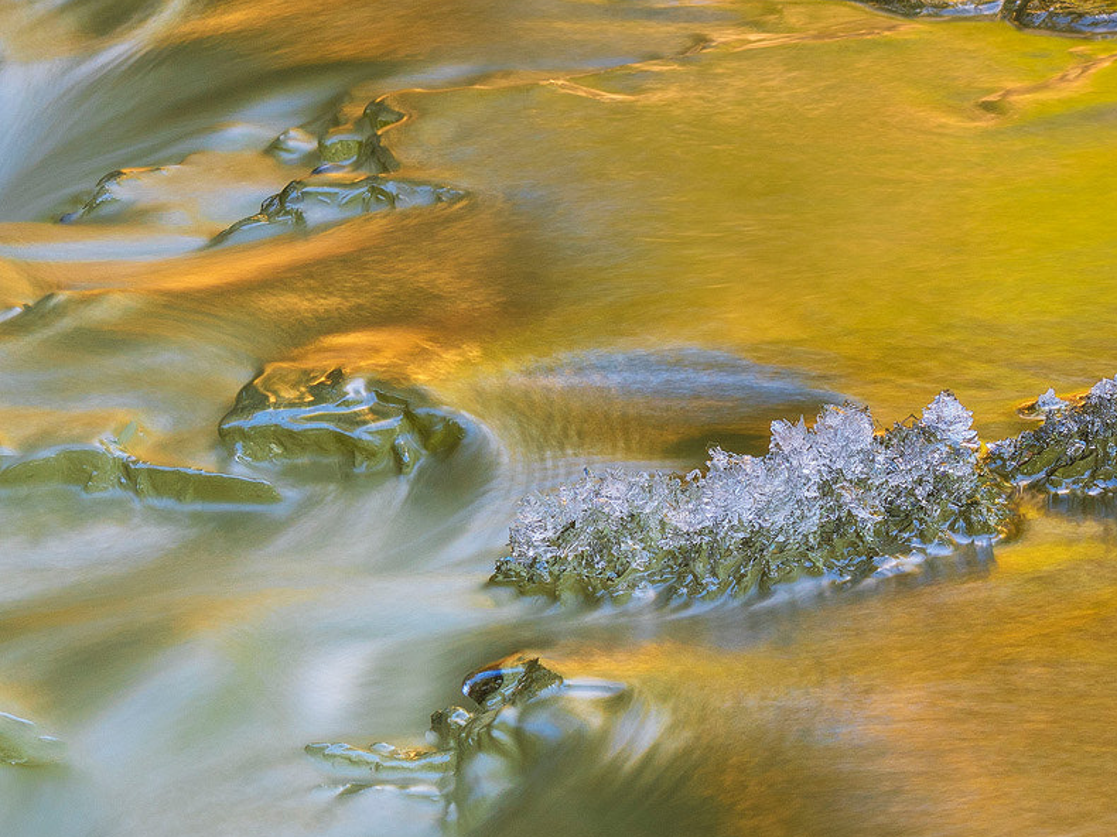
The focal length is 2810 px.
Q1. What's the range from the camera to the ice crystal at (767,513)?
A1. 1.74 metres.

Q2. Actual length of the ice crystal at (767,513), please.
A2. 0.32 metres.

